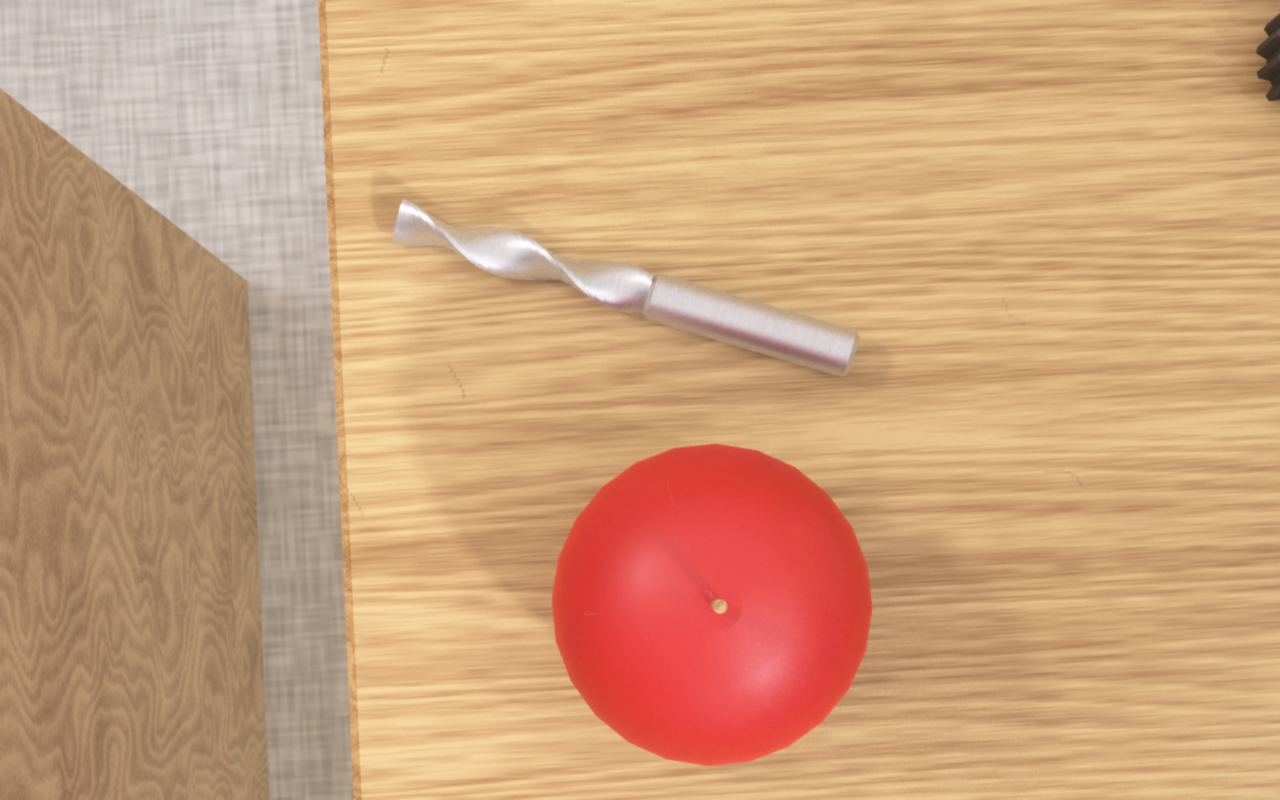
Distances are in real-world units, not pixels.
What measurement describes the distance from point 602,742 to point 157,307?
72.0cm

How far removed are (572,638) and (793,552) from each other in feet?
0.151

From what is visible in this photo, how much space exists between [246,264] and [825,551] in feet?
3.431

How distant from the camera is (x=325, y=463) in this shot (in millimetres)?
1385

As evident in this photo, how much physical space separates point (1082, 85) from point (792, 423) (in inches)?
3.85

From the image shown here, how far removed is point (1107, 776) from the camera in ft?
1.464

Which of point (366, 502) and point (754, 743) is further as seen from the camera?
point (366, 502)

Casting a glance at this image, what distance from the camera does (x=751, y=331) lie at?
44.3 cm

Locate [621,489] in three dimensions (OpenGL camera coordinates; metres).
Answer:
(-0.004, -0.017, -0.408)

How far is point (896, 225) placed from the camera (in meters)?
0.456

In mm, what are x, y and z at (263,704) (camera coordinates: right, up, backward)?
(-245, -198, -1365)

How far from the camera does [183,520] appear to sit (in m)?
1.147

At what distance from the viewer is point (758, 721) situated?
0.397 m

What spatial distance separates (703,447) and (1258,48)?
0.156 metres

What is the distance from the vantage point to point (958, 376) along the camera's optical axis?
0.453 meters

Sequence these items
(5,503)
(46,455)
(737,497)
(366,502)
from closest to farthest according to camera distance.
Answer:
(737,497), (366,502), (5,503), (46,455)

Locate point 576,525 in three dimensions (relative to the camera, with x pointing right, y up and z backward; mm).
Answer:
(-13, -25, -413)

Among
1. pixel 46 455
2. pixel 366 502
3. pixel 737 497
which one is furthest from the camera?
pixel 46 455

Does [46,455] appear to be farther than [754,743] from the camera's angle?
Yes

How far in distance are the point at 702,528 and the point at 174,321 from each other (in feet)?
2.649

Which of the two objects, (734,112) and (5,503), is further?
(5,503)

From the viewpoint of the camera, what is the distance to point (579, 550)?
15.97 inches

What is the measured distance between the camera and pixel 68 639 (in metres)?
0.897
